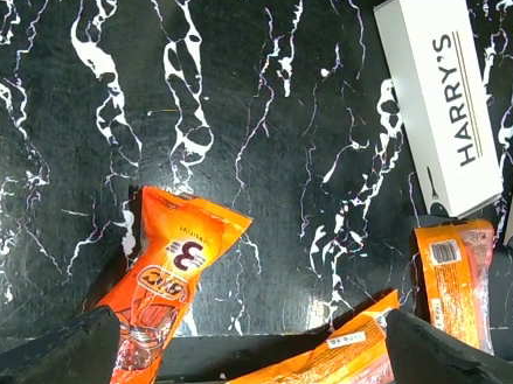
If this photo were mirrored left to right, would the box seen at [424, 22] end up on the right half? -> no
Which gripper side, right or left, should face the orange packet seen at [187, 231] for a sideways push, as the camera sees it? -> left
